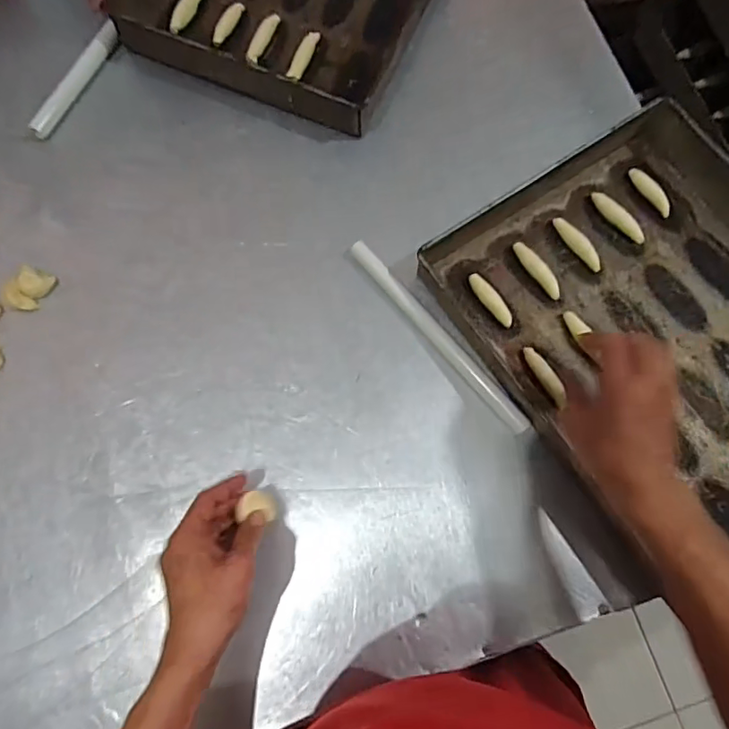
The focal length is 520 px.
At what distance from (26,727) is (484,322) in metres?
0.616

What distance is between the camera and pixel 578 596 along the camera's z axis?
1.731 feet

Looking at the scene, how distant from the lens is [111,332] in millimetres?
603

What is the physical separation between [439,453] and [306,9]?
636mm

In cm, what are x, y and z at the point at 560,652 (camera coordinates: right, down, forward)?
(49.5, 72.9, 132.2)

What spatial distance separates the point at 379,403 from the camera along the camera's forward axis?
1.890 ft

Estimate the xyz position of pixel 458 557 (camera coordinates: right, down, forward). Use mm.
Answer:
(97, 198, 536)

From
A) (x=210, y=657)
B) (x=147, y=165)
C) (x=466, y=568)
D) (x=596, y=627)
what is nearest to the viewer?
(x=210, y=657)

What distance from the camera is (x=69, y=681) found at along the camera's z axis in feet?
1.674

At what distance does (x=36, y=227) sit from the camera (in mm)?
642

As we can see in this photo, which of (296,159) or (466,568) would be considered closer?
(466,568)

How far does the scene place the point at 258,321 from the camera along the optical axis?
60.0 centimetres

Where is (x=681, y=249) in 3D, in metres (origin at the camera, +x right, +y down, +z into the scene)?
(0.376, -0.136, 0.619)

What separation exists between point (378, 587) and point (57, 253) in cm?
53.3

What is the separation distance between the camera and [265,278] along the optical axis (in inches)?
24.34

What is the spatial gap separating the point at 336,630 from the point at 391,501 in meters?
0.137

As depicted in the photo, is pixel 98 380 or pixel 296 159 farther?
pixel 296 159

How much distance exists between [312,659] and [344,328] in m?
0.341

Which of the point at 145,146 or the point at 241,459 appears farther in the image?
the point at 145,146

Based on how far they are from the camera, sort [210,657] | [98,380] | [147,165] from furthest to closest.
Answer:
[147,165] → [98,380] → [210,657]

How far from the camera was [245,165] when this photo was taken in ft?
2.144

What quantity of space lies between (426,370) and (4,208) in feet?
1.839

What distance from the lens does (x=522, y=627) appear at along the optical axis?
1.740 feet
